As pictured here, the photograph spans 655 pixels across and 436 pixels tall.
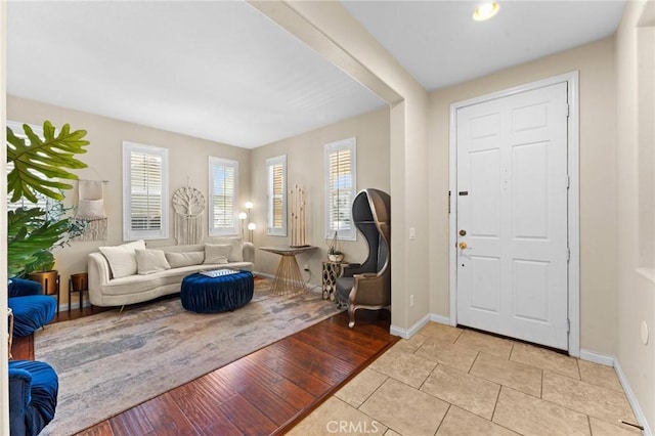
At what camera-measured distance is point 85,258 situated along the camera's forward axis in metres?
4.03

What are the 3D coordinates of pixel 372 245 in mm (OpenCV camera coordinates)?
(610, 372, 3822)

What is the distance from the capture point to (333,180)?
4.61m

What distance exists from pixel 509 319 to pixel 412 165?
1.84m

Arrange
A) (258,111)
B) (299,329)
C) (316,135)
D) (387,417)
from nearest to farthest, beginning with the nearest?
(387,417) → (299,329) → (258,111) → (316,135)

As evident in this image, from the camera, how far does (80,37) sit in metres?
2.40

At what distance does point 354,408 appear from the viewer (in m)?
1.84

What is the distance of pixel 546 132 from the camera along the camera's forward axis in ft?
8.49

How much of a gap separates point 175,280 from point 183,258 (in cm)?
54

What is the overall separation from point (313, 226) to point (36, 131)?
12.9 feet

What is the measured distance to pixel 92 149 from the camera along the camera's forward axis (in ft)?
13.3

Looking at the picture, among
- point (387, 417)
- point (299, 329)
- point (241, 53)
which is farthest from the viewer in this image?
point (299, 329)

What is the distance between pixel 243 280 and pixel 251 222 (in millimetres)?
2451

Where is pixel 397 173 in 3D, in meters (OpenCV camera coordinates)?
(0.74, -0.47, 2.92)

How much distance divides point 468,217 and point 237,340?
9.00 feet

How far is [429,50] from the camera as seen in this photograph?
2.54 m

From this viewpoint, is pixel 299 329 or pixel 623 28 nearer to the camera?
pixel 623 28

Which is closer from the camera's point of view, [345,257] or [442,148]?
[442,148]

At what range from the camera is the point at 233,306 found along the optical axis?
369 centimetres

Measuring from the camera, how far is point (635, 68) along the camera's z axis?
1825 millimetres

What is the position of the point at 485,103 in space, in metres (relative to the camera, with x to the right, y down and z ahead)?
(1.65, -1.19, 2.91)

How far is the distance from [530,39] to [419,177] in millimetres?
1473

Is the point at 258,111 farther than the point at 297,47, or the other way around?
the point at 258,111
